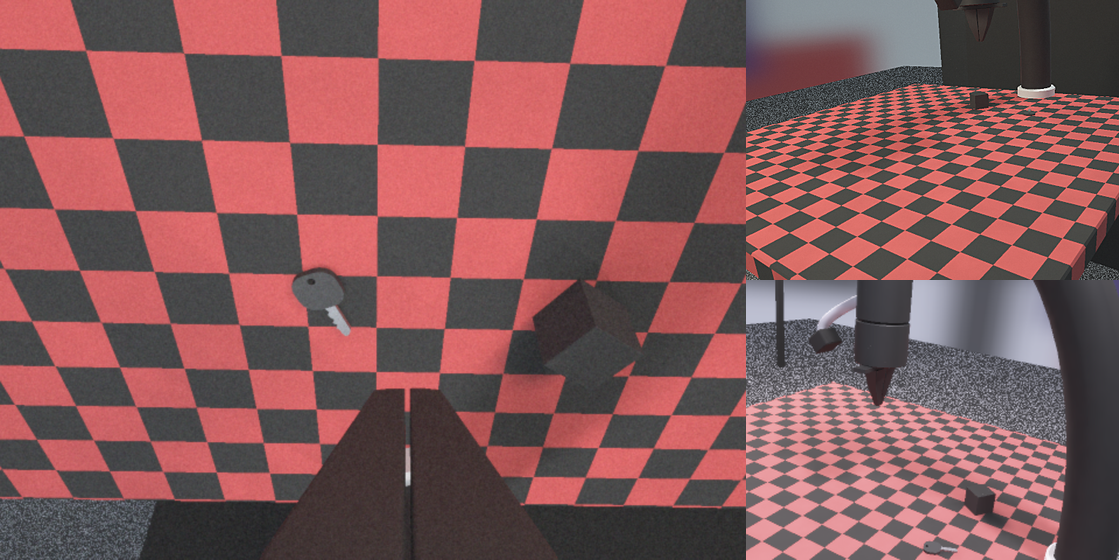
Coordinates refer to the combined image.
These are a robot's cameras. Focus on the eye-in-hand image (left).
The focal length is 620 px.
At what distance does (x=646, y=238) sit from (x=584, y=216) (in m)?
0.03

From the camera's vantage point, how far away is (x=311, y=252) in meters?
0.28

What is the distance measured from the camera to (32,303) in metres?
0.31

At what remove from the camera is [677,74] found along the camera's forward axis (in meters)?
0.22

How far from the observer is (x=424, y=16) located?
0.700 feet

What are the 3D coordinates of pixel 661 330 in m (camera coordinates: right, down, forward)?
(0.148, 0.025, 0.311)

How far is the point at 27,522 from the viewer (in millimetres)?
1900

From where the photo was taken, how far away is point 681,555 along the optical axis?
72.2 centimetres

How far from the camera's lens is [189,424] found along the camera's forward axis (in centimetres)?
37.6

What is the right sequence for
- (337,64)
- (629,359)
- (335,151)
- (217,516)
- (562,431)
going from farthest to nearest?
(217,516) > (562,431) > (629,359) > (335,151) > (337,64)

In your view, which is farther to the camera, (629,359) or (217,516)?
(217,516)

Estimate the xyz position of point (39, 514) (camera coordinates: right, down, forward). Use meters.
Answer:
(-0.983, 0.689, 1.865)

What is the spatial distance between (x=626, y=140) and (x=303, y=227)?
0.458ft

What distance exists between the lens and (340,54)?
22.3 centimetres

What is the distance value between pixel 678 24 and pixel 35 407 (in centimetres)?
37.8

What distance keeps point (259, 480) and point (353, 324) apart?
16.4 cm

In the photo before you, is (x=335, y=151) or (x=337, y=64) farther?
(x=335, y=151)
